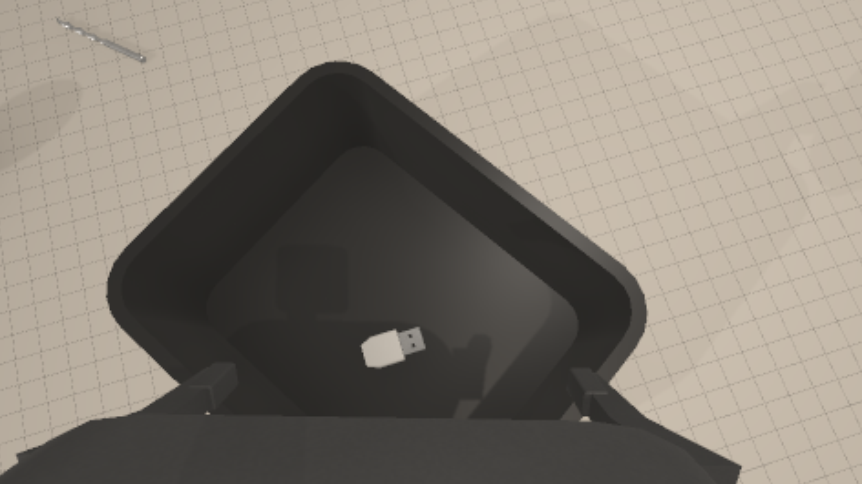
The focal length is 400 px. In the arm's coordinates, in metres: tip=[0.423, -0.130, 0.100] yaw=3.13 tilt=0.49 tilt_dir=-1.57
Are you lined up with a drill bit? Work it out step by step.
Drill bit: pixel (105, 42)
Where the gripper would land: (415, 371)
Error right in the picture ≈ -0.197 m
Error up in the picture ≈ 0.198 m
Picture right, in the arm's axes = (cos(yaw), sin(yaw)) = (cos(3.13), sin(3.13)) = (-1.000, 0.012)
Picture up, in the arm's axes = (-sin(yaw), cos(yaw)) = (-0.012, -1.000)
Move = error right * picture right + error up * picture up = -0.197 * (-1.000, 0.012) + 0.198 * (-0.012, -1.000) = (0.195, -0.200) m
New position = tip + move = (0.423, -0.130) + (0.195, -0.200) = (0.618, -0.330) m
Distance to move = sqrt(0.195^2 + (-0.200)^2) = 0.279 m
Lined up (within 0.02 m)? 0.279 >= 0.02, so no
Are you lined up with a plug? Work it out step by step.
Plug: pixel (391, 347)
Where the gripper would land: (415, 371)
Error right in the picture ≈ -0.012 m
Error up in the picture ≈ 0.012 m
Picture right, in the arm's axes = (cos(yaw), sin(yaw)) = (cos(3.13), sin(3.13)) = (-1.000, 0.012)
Picture up, in the arm's axes = (-sin(yaw), cos(yaw)) = (-0.012, -1.000)
Move = error right * picture right + error up * picture up = -0.012 * (-1.000, 0.012) + 0.012 * (-0.012, -1.000) = (0.012, -0.012) m
New position = tip + move = (0.423, -0.130) + (0.012, -0.012) = (0.435, -0.142) m
Distance to move = sqrt(0.012^2 + (-0.012)^2) = 0.017 m
Lined up (within 0.02 m)? 0.017 < 0.02, so yes
